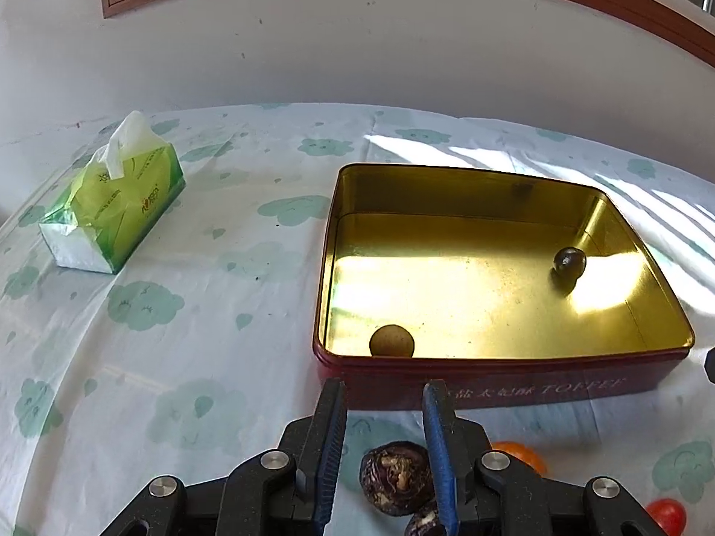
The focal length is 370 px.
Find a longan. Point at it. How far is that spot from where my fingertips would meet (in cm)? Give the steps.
Where the fingertips would meet: pixel (381, 389), depth ~ 13.1 cm
Longan: pixel (391, 342), depth ~ 20.5 cm
Forward = object depth - fingertip depth = 20.5 - 13.1 = 7.4 cm
Right of the fingertips ~ 0.5 cm
Down from the fingertips ~ -0.8 cm
Total distance = sqrt(forward**2 + right**2 + down**2) = sqrt(7.4**2 + 0.5**2 + (-0.8)**2) = 7.5 cm
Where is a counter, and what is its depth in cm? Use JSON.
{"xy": [79, 368], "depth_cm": 19.4}
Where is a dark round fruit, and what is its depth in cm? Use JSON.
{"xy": [569, 263], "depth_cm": 26.4}
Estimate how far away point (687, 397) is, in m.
0.20
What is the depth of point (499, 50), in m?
0.51
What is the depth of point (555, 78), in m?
0.52
